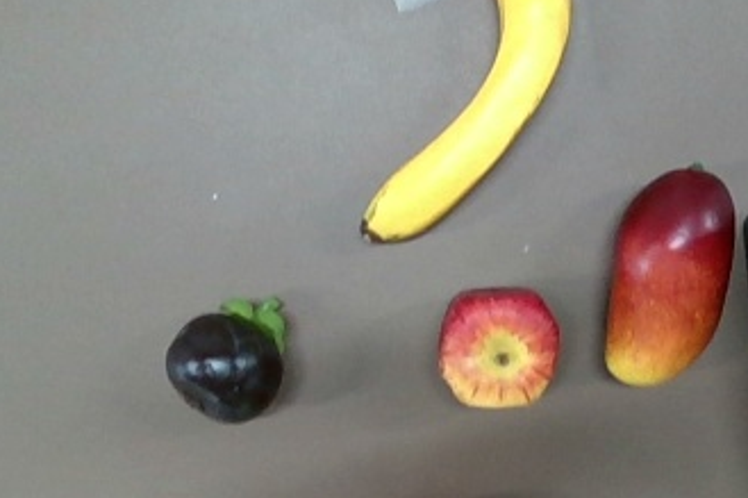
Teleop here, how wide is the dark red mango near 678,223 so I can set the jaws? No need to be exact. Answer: 6cm
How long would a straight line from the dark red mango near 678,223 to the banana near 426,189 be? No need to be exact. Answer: 13cm
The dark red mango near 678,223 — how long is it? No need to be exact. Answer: 12cm
